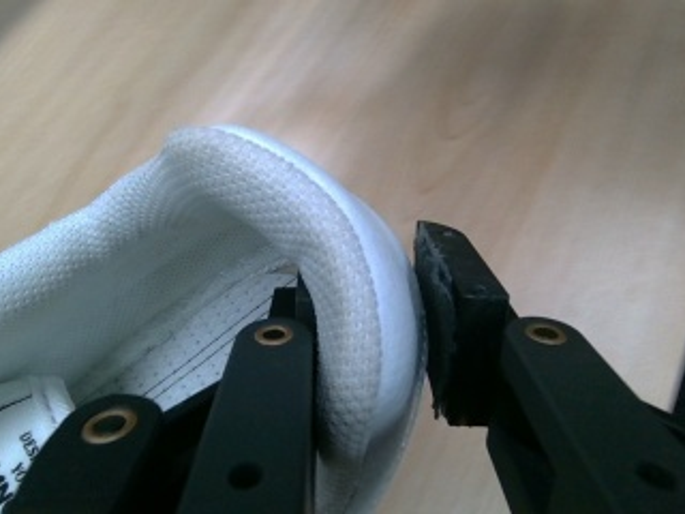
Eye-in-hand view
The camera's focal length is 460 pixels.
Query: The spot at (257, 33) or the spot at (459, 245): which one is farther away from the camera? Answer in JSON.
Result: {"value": "spot at (257, 33)"}
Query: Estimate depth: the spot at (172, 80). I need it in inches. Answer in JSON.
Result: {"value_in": 7.9}
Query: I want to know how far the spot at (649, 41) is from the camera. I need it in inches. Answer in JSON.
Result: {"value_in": 9.2}
